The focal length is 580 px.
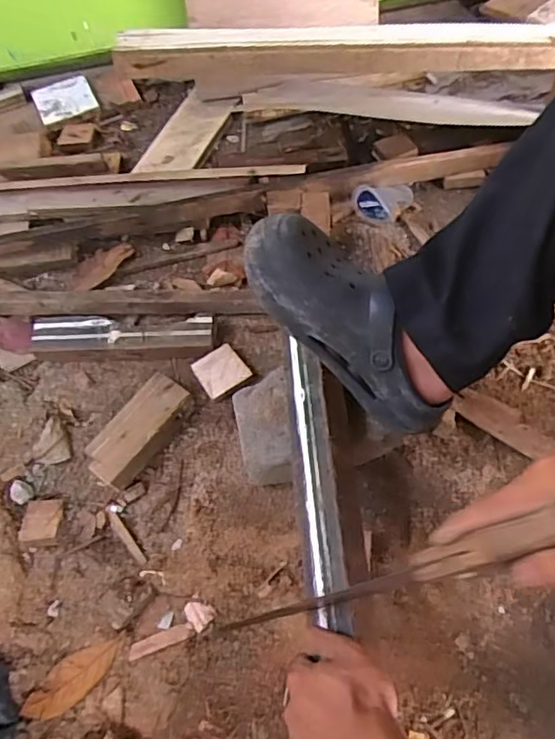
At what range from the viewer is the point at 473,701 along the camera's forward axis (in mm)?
555

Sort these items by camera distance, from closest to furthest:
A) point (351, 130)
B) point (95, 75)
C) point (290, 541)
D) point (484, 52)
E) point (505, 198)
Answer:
point (505, 198) → point (290, 541) → point (484, 52) → point (351, 130) → point (95, 75)

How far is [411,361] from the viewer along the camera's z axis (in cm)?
56.5

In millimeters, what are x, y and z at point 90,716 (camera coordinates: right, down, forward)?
(-187, 347, 580)

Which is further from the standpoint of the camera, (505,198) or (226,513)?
(226,513)

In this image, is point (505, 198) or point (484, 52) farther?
point (484, 52)

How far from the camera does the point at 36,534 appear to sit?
65.8cm

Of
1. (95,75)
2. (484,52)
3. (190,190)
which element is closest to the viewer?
(484,52)

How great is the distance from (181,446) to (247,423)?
0.384ft

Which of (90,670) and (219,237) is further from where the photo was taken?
(219,237)

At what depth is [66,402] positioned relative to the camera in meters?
0.745

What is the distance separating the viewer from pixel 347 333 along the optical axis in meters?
0.554

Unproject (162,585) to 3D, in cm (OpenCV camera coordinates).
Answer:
(-12.6, 23.8, 63.6)

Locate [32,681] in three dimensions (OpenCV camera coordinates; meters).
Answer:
(-0.254, 0.323, 0.599)

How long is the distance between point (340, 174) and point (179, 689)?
69.2cm

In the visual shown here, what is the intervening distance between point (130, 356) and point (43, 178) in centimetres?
36.9

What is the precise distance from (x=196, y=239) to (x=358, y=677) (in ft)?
2.092

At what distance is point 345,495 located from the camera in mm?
530

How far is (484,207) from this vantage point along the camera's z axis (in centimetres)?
52.7

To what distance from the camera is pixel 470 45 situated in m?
0.741

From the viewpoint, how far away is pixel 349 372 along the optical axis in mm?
591

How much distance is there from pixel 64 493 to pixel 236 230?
446 millimetres

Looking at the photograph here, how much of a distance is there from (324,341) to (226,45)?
1.414ft
